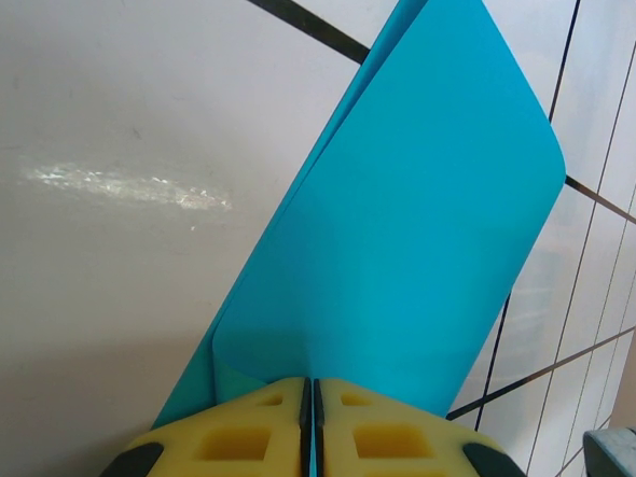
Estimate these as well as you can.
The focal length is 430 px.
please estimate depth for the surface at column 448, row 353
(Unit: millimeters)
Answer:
146 mm
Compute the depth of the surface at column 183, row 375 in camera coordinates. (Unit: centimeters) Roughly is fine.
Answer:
7 cm
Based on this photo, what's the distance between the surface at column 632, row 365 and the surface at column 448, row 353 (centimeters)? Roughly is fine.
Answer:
50 cm
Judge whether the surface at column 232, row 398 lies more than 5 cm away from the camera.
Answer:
Yes
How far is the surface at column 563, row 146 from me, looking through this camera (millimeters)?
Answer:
187 mm
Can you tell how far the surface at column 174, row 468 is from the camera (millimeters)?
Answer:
57 mm
